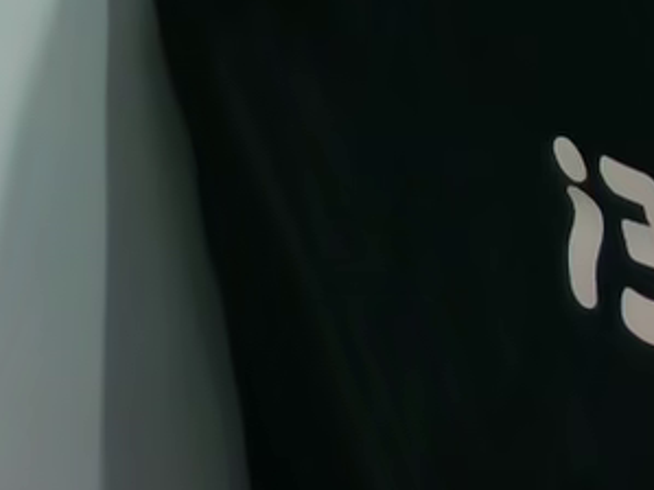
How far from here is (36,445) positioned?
8.34 inches

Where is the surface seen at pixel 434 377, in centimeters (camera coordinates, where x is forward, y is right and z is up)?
(28.9, 2.2, -2.8)

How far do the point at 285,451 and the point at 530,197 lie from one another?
0.128m

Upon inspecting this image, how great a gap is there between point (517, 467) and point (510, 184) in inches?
2.90

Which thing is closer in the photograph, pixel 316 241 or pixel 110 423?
pixel 110 423

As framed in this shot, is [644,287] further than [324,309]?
Yes

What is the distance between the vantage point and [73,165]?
0.236m

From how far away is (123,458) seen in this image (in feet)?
0.737

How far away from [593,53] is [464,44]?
7.1cm

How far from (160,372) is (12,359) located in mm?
32

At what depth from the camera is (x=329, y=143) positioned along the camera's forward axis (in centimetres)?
27.6

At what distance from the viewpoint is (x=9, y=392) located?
211 millimetres

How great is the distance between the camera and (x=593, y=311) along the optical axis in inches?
13.85

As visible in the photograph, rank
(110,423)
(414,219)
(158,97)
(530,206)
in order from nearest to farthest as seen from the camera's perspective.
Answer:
(110,423) → (158,97) → (414,219) → (530,206)

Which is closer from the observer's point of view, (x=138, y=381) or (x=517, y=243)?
(x=138, y=381)

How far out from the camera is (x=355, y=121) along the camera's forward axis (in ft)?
0.952

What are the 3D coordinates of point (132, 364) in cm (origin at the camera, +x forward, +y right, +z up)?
(23.3, -3.4, -2.1)

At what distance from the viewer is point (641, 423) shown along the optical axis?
1.154 feet

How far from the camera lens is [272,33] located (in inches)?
10.56

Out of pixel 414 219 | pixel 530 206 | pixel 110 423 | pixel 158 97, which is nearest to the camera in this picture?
pixel 110 423

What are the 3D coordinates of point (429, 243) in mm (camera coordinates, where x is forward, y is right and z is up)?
(303, 23, 0)

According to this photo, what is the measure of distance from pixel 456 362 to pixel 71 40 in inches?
4.39

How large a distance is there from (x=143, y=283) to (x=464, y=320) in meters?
0.091
